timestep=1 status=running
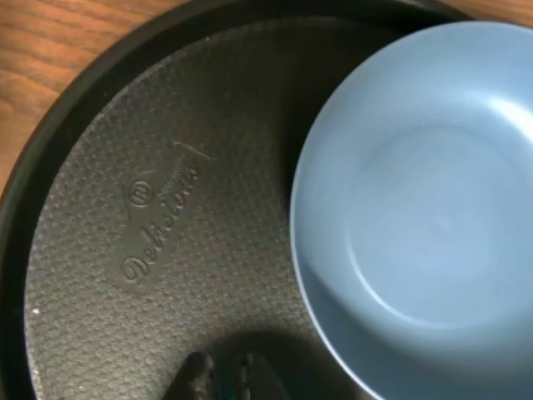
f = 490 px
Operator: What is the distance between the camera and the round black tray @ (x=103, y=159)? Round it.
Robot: 26 cm.
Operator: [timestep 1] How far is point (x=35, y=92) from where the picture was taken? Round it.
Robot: That's 26 cm.
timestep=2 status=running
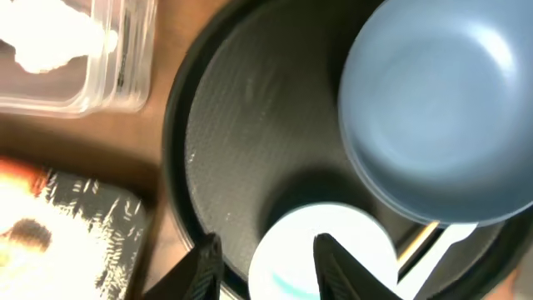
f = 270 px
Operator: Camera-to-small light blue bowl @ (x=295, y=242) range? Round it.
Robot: Approximately 23 cm.
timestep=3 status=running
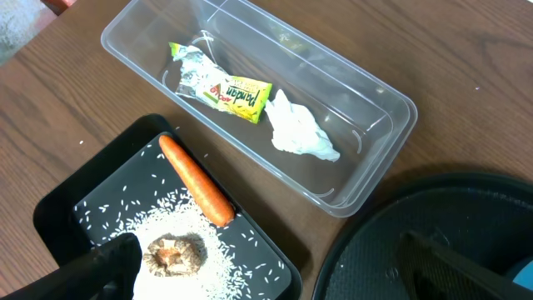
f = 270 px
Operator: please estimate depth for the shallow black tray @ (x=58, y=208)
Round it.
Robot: Looks like 33 cm.
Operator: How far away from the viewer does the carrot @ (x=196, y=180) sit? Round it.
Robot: About 32 cm.
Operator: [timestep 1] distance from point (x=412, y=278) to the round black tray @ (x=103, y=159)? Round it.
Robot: It's about 19 cm.
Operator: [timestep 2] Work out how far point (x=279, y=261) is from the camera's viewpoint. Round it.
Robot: The camera is 23 cm from point (x=279, y=261).
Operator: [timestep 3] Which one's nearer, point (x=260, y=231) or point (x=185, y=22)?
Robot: Looks like point (x=260, y=231).
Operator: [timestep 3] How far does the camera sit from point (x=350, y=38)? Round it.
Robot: 38 cm from the camera.
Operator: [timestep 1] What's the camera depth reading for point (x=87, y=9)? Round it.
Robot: About 27 cm from the camera.
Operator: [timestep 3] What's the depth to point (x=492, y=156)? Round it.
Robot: The depth is 33 cm.
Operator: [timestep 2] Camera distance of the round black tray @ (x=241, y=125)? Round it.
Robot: The camera is 26 cm from the round black tray @ (x=241, y=125).
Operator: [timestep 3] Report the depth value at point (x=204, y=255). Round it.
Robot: Looks like 32 cm.
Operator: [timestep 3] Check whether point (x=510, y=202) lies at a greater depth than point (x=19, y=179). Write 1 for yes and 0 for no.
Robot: 0
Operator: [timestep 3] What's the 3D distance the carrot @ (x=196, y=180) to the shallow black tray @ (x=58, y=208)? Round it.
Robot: Best guess: 18 cm.
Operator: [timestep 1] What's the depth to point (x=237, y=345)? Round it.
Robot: Estimated at 27 cm.
